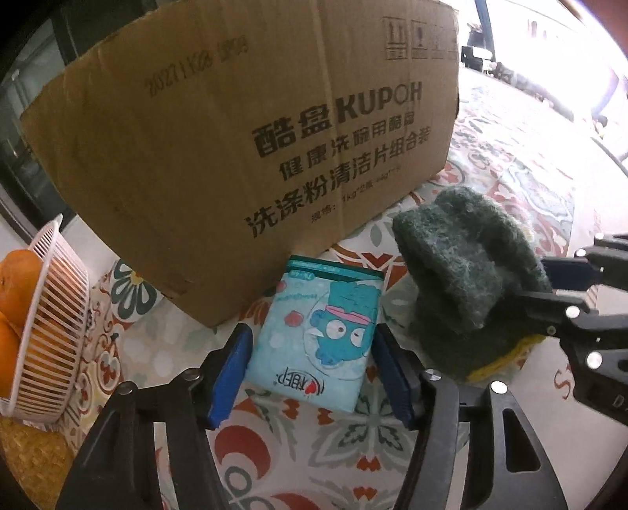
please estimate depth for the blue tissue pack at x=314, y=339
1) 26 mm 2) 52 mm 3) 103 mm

3

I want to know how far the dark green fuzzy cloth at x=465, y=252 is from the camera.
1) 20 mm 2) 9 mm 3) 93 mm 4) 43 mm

3

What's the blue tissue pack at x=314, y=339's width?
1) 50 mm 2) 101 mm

1

